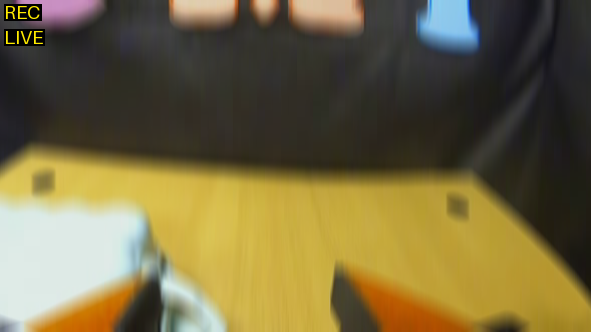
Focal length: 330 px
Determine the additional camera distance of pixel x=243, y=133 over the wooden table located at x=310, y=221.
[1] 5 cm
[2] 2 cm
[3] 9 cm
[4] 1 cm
[3]
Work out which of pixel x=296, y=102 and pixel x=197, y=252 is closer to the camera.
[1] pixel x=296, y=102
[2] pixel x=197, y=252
[2]
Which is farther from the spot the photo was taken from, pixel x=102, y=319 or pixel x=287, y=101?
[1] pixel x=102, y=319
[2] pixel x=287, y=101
[2]
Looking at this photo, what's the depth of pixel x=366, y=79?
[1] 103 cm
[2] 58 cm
[2]
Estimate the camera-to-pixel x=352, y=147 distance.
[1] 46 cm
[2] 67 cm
[2]
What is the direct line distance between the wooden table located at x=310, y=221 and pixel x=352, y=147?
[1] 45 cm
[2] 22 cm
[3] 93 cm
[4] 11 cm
[2]
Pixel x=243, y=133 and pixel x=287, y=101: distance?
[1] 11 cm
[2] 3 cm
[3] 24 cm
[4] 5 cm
[1]
